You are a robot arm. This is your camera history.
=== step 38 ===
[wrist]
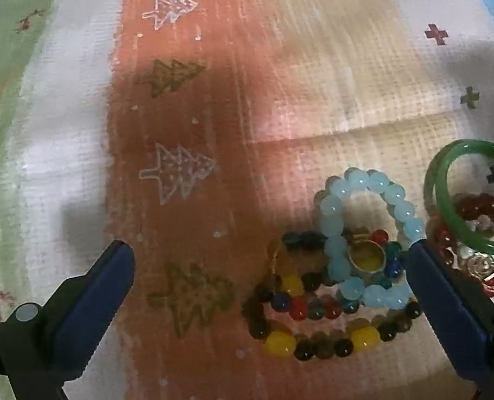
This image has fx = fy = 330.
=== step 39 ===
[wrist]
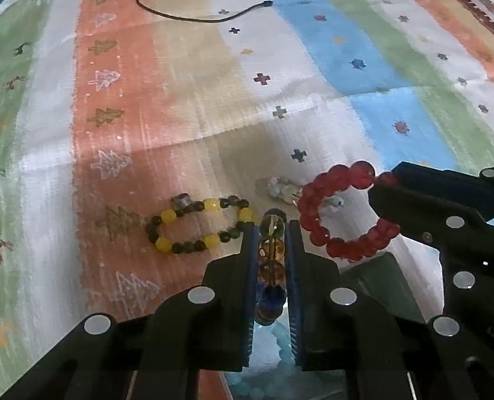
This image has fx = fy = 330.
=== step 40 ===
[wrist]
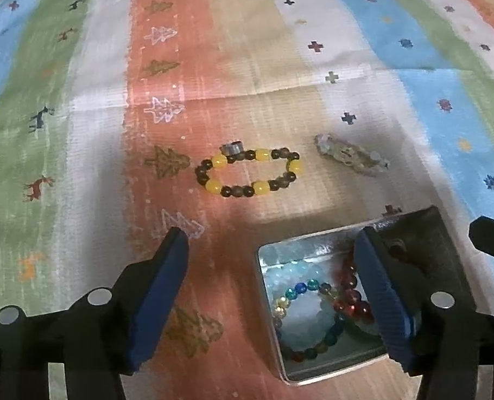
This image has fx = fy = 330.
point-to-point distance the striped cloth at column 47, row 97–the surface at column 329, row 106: 0.322 m
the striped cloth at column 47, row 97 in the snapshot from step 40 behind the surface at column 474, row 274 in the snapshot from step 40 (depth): 0.068 m
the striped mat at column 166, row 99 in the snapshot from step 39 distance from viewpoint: 0.362 m
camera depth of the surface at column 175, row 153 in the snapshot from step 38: 0.181 m
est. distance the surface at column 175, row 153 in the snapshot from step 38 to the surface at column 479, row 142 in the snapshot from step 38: 0.184 m
